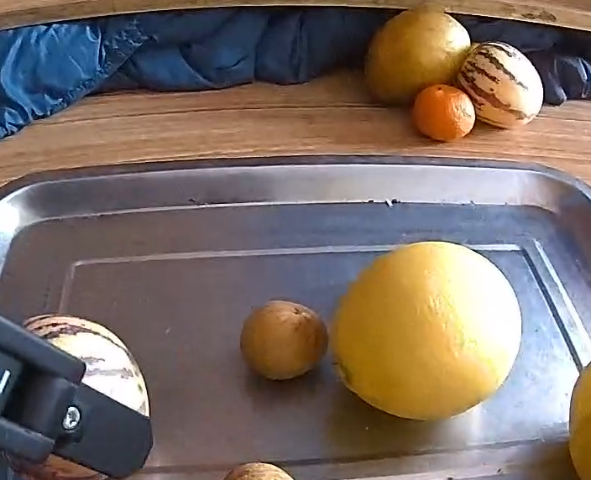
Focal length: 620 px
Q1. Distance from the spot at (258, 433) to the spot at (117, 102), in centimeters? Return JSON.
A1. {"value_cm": 24.6}

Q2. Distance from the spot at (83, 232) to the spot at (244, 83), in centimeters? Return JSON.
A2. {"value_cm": 16.3}

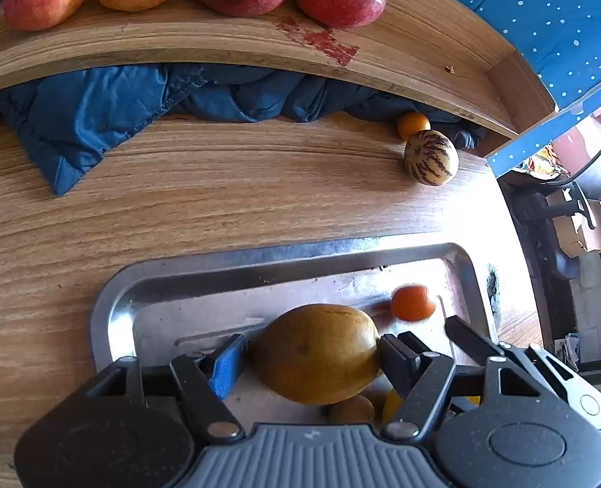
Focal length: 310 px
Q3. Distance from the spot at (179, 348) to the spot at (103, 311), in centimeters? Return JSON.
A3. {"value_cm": 4.7}

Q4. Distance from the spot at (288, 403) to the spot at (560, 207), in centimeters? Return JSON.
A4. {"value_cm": 147.4}

